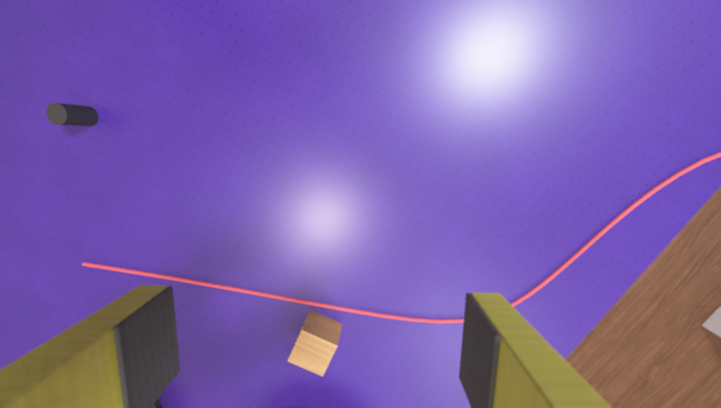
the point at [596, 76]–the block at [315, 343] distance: 0.294 m
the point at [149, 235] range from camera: 0.287 m
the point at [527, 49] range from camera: 0.240 m
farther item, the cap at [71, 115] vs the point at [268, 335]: the point at [268, 335]
